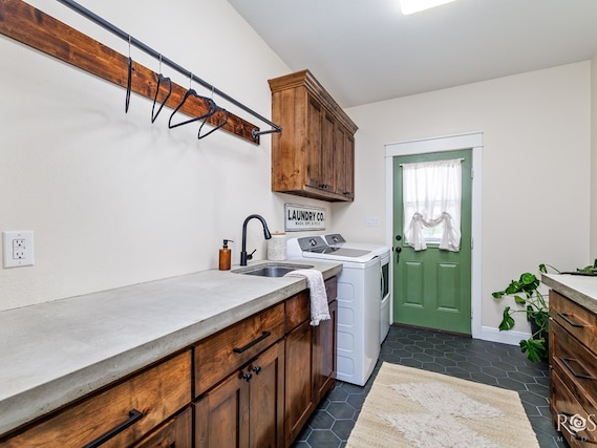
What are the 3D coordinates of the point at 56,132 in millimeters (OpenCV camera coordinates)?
(-892, -336, 1051)

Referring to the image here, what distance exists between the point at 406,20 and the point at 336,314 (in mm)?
2150

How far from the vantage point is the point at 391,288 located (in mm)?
3426

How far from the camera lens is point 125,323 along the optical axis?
810mm

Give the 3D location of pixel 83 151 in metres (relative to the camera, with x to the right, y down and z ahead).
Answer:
(-0.85, -0.29, 1.13)

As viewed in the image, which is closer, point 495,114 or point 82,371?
point 82,371

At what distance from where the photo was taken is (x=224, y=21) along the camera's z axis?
1.91 meters

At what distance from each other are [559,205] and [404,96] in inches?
73.3

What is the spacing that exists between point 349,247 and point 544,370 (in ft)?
6.04

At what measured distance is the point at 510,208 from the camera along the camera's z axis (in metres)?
2.95

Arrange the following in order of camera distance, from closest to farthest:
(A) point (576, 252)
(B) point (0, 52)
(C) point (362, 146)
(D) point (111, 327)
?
1. (D) point (111, 327)
2. (B) point (0, 52)
3. (A) point (576, 252)
4. (C) point (362, 146)

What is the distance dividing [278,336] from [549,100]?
3.32 meters

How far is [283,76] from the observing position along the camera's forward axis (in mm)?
2386

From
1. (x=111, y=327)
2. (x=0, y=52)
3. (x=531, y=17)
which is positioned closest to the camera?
(x=111, y=327)

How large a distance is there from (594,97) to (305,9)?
8.60 ft

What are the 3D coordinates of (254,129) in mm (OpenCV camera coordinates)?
(-332, -707, 2181)

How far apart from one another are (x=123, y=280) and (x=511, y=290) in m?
3.03

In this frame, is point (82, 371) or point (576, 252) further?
point (576, 252)

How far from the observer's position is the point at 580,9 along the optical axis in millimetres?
2055

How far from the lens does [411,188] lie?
3.34m

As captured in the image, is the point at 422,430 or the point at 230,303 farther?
the point at 422,430

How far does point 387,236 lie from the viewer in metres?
3.45

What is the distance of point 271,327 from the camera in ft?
4.13
